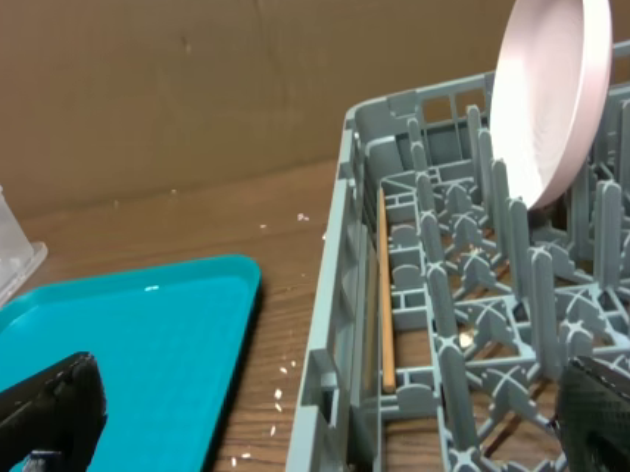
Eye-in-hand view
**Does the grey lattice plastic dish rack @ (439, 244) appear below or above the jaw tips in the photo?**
The grey lattice plastic dish rack @ (439, 244) appears above the jaw tips in the photo.

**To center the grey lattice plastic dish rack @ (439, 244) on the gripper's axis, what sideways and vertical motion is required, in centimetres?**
The gripper should go 8.2 centimetres right and 10.7 centimetres down.

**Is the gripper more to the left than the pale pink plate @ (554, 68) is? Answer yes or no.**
yes

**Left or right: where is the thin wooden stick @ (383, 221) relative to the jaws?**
I'm going with right.

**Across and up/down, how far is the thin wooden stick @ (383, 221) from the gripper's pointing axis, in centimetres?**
The sideways and vertical offset from the gripper's axis to the thin wooden stick @ (383, 221) is 4.7 centimetres right and 12.2 centimetres down.

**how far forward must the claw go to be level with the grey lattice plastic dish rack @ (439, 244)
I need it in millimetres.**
About 247 millimetres.

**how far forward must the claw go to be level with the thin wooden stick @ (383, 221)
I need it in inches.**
The thin wooden stick @ (383, 221): 12.5 inches.

